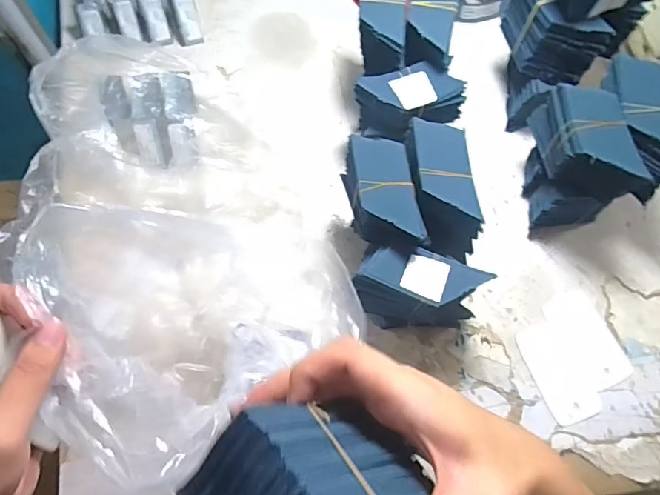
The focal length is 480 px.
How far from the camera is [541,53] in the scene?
0.507 meters

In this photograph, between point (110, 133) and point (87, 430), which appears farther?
point (110, 133)

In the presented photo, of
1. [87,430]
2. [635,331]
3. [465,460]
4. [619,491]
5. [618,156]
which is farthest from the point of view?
[635,331]

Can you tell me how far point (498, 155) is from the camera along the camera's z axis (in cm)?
60.3

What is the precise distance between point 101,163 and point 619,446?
0.618 metres

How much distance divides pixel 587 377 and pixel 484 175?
253 millimetres

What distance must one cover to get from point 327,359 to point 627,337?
1.414 feet

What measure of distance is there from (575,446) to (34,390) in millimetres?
489

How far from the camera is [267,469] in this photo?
0.660 ft

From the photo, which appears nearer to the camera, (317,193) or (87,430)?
(87,430)

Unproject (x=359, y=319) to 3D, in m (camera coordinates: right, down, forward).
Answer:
(0.032, 0.079, 0.530)

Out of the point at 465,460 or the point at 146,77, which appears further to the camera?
the point at 146,77

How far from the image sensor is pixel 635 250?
55.5cm

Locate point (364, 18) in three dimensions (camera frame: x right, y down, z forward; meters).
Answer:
(0.034, -0.229, 0.488)

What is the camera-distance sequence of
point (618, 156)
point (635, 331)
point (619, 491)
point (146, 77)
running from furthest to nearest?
point (146, 77)
point (635, 331)
point (619, 491)
point (618, 156)

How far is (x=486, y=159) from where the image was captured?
60.3 centimetres

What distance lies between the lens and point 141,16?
2.142 ft

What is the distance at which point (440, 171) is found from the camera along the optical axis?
16.84 inches

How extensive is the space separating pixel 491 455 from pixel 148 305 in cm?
40.9

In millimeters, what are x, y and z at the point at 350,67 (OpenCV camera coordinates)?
(26, -242, 654)

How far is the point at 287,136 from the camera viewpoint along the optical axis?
611 millimetres

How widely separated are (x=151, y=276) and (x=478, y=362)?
37.6 cm

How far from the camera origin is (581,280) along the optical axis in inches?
21.44
